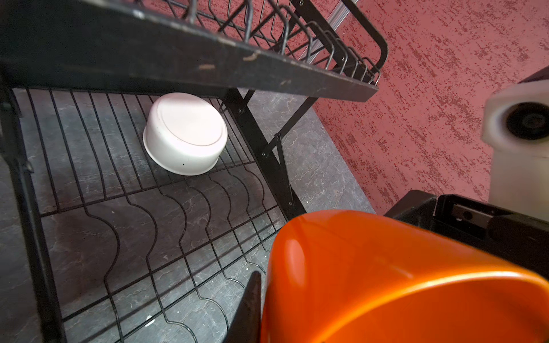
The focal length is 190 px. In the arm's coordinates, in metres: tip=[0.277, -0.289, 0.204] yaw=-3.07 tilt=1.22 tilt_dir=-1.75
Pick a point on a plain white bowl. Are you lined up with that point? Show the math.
Plain white bowl: at (186, 129)
Where the gripper would land if it went straight down: (181, 310)
Offset right in the image ≈ -0.059 m, ignoring height (the point only appears right of the landing spot because of the viewpoint)
Offset up in the image ≈ 0.176 m
Image right, in the arm's axes = (cos(yaw), sin(yaw)) = (cos(-3.07), sin(-3.07)) = (-0.997, -0.072)
Image up, in the arm's axes = (-sin(yaw), cos(yaw)) = (0.072, -0.997)
Move = offset right × image right + offset up × image up = -0.059 × (-0.997, -0.072) + 0.176 × (0.072, -0.997) = (0.071, -0.171) m
New position = tip + move = (0.277, -0.289) + (0.071, -0.171) = (0.348, -0.460) m
Length of the move = √(0.071² + (-0.171)²) = 0.185 m
Lined up (within 0.02 m)? 0.185 ≥ 0.02, so no
